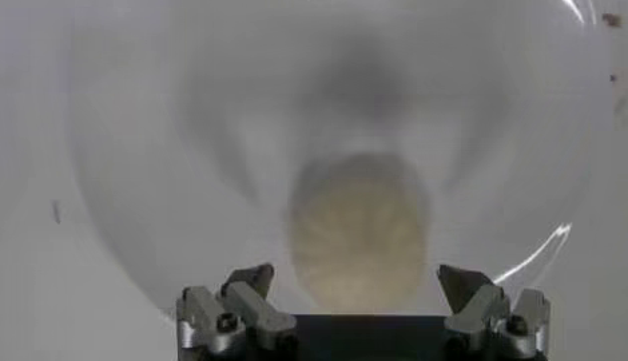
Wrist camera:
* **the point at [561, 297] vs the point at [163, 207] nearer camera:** the point at [163, 207]
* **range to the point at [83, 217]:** 26.3 centimetres
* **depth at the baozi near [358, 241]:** 27.8 centimetres
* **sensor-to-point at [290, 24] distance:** 25.8 centimetres
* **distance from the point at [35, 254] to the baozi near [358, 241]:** 19.0 centimetres
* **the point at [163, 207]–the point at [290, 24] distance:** 12.9 centimetres
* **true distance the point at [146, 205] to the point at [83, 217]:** 4.0 centimetres
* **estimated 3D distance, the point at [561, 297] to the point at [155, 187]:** 28.7 centimetres
